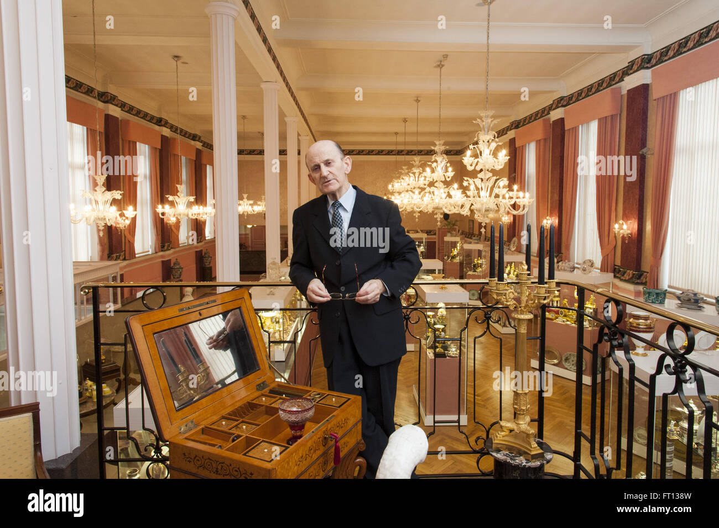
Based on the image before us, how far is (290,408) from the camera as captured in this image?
1.39 metres

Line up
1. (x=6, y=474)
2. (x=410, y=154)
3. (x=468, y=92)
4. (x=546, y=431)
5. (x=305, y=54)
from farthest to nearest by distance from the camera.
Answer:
(x=410, y=154)
(x=468, y=92)
(x=305, y=54)
(x=546, y=431)
(x=6, y=474)

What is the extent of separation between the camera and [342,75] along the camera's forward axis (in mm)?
9641

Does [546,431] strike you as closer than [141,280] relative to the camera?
Yes

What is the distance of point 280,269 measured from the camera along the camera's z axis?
8141 millimetres

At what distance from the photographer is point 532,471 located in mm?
2049

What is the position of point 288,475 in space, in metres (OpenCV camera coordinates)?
(-0.20, 0.59, 1.25)

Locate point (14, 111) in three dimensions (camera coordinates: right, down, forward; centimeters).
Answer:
(-151, -67, 194)

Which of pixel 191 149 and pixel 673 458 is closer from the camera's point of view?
pixel 673 458

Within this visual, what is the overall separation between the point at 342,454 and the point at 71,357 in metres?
1.48

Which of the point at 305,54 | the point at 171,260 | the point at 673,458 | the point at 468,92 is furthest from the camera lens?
the point at 171,260

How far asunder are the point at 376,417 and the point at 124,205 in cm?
992

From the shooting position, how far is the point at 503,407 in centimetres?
568

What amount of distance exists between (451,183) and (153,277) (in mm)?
13547

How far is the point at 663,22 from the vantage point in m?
6.71

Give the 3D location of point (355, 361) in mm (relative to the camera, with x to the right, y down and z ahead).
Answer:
(-18, 432, 1966)

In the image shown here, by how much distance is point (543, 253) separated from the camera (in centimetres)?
201

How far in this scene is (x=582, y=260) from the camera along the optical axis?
9.46 meters

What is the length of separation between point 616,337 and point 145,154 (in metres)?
12.1

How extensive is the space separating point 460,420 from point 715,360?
2665 mm

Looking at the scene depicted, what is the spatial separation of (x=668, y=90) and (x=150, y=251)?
12.0m

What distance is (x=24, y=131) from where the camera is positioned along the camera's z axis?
1.94 meters
